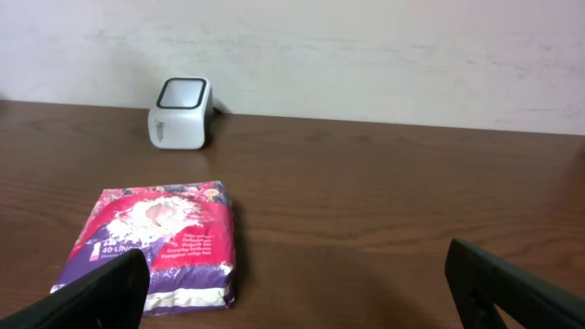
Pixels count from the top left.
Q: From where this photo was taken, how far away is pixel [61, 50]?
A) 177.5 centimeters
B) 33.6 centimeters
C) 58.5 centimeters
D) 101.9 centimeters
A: C
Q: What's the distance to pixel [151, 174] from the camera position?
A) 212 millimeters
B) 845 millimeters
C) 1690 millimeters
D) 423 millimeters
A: D
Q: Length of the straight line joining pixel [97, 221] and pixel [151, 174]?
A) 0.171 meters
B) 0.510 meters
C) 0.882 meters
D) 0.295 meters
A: A
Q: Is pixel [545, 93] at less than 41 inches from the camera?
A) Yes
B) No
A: A
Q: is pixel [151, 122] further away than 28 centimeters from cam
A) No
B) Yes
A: B
